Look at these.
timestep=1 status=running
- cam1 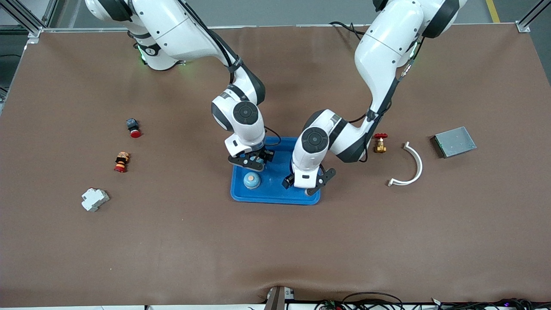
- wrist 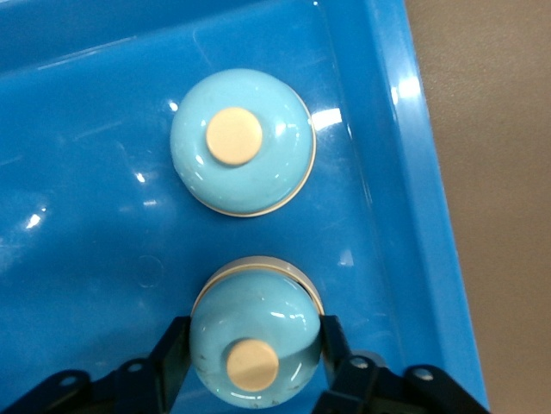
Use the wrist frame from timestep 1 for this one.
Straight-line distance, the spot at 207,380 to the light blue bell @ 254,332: 3.0 cm.
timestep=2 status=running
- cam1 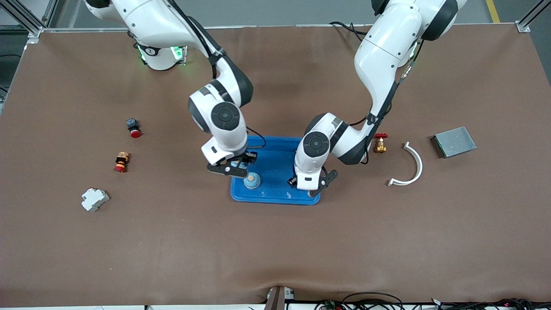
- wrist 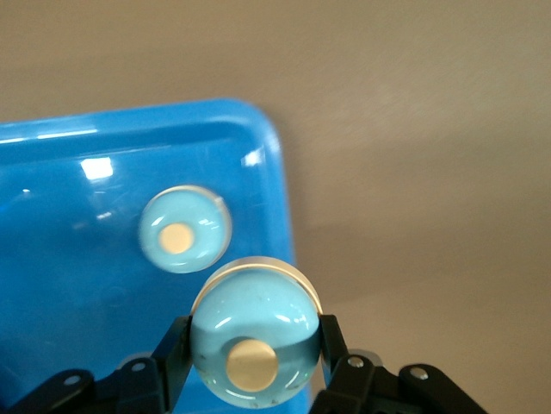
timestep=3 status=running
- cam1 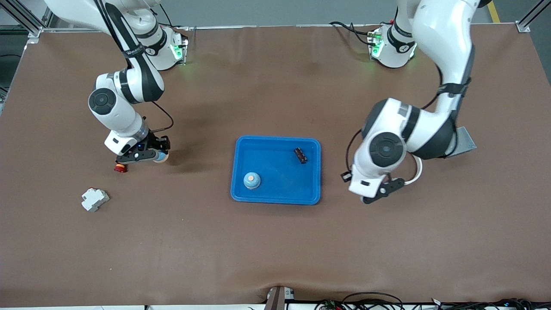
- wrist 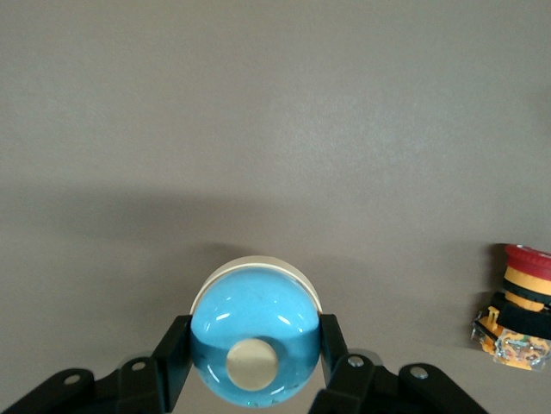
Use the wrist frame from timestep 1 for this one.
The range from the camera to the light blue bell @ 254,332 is 12.7 cm.
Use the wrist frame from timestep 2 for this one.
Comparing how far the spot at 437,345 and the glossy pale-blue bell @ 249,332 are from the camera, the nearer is the glossy pale-blue bell @ 249,332.
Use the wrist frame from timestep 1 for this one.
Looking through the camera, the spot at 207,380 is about 13.3 cm away.
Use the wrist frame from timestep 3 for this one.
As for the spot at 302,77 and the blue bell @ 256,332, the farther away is the spot at 302,77.
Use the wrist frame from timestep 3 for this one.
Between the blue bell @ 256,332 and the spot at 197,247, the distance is 11.6 cm.
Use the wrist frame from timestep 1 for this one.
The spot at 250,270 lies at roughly 14.6 cm from the camera.
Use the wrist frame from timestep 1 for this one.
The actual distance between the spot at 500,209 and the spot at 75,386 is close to 18.9 cm.
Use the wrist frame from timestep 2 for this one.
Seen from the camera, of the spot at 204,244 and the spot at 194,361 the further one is the spot at 204,244.
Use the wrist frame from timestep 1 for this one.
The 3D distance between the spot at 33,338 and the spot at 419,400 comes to 18.0 cm.
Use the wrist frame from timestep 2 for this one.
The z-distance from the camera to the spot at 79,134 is 21.0 cm.
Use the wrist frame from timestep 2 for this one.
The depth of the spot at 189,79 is 24.3 cm.
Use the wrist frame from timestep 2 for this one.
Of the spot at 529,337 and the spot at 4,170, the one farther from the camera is the spot at 529,337.
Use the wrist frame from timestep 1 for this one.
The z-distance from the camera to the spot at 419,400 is 9.6 cm.
